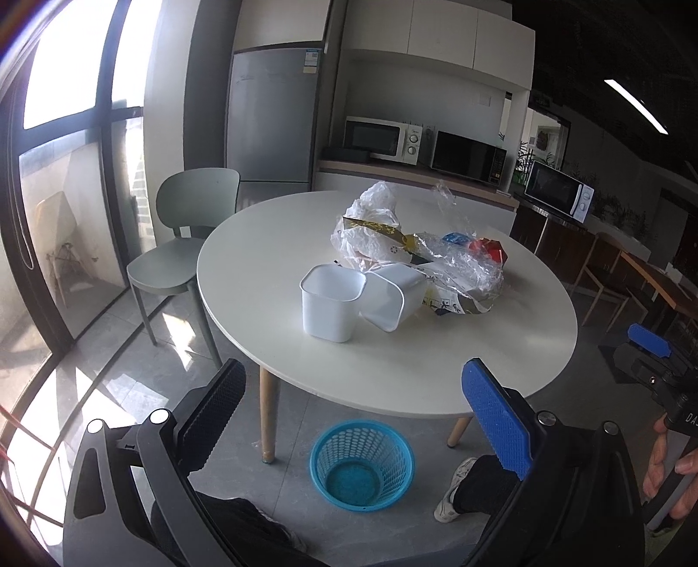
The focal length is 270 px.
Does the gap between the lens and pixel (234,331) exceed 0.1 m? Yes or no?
Yes
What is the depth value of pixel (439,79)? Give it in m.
1.35 m
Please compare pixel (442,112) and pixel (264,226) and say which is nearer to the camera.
Pixel (264,226)
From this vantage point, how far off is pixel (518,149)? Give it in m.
1.24 m
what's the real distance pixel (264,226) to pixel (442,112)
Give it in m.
1.66 m
